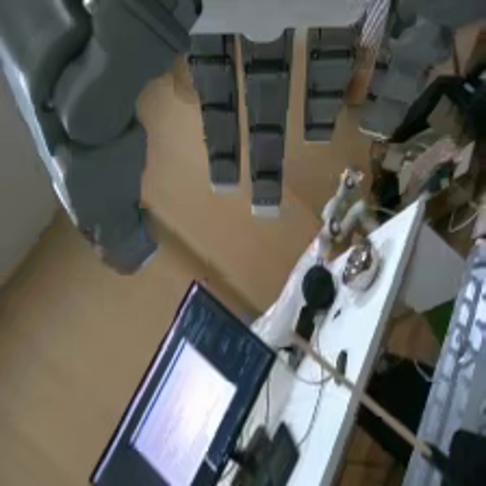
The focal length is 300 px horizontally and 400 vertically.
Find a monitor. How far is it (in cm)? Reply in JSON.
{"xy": [185, 421], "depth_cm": 89.2}
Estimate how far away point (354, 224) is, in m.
2.555
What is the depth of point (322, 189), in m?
3.106
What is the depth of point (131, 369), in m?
2.473
